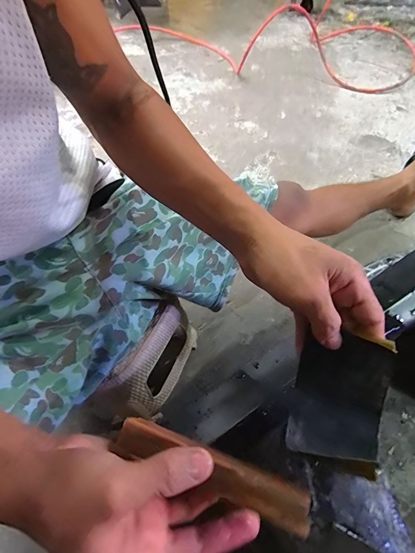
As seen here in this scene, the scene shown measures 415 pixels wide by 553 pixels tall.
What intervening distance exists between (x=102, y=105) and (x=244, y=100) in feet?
3.727

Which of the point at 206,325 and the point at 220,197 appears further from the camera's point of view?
the point at 206,325

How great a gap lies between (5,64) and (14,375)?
0.290m

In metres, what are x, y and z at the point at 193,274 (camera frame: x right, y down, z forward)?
(-0.020, -0.003, 0.455)

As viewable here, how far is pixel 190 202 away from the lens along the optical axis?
0.970 ft

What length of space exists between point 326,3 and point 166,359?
89.79 inches

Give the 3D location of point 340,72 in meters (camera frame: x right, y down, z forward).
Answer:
(0.599, -0.919, 1.392)

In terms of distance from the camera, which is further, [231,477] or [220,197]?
[220,197]

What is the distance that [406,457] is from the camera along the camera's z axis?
50.8 centimetres

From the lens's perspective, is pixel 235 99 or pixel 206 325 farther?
pixel 235 99

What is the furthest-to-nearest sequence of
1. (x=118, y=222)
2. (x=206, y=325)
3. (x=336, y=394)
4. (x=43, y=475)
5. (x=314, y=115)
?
(x=314, y=115), (x=206, y=325), (x=118, y=222), (x=336, y=394), (x=43, y=475)

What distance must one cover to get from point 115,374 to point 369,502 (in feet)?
1.076

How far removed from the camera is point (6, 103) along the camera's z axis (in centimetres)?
20.3

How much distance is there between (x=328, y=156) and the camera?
39.25 inches

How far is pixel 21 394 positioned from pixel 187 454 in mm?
226

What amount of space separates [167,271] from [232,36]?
5.761 feet

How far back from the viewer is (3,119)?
8.21 inches

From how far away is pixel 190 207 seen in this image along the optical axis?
0.304 meters

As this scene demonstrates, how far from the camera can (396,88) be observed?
1222 mm

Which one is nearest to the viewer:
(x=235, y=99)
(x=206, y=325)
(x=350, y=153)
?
(x=206, y=325)

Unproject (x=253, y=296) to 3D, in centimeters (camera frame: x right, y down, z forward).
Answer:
(10.3, 4.4, 69.2)

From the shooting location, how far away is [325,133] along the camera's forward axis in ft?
3.521

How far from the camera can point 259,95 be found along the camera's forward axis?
1.301 metres
